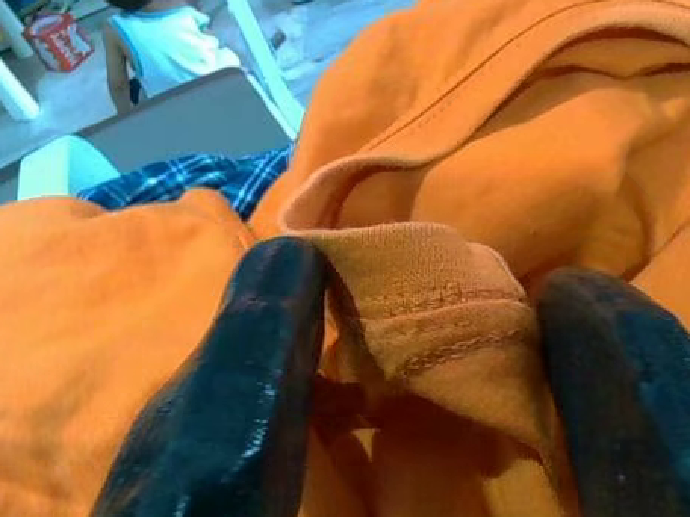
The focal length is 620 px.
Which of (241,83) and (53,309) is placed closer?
(53,309)

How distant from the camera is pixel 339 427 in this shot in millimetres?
102

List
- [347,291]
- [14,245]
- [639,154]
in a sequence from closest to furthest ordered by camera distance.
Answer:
1. [347,291]
2. [639,154]
3. [14,245]

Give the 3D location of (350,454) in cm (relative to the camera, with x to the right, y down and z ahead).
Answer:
(0.1, 3.3, 10.3)

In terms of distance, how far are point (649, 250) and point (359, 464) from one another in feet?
0.25

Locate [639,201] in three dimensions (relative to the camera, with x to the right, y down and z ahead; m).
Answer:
(0.063, -0.012, 0.128)

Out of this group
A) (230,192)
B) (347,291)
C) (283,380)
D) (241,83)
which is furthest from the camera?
(241,83)

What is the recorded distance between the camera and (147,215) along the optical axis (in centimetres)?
16.7

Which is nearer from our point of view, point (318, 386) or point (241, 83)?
point (318, 386)

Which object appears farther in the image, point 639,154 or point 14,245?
point 14,245

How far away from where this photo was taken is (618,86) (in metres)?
0.14

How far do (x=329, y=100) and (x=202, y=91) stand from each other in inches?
28.94

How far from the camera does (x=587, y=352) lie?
3.01 inches

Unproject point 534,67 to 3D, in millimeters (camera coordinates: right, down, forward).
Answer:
(44, -44, 138)

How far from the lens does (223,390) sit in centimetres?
6.3

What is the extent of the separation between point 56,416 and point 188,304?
35 millimetres

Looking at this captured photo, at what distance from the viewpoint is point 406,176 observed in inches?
5.18

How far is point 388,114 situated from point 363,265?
7.7 centimetres

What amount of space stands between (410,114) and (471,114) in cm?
1.8

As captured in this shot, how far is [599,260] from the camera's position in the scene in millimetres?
129

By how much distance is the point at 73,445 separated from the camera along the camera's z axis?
114mm

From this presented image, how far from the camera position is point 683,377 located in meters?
0.06

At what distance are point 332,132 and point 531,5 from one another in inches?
2.33
